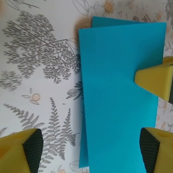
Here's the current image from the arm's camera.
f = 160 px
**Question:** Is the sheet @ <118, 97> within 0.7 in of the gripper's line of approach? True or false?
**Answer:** False.

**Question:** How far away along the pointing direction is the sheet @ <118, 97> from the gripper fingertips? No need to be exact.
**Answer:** 8 cm.

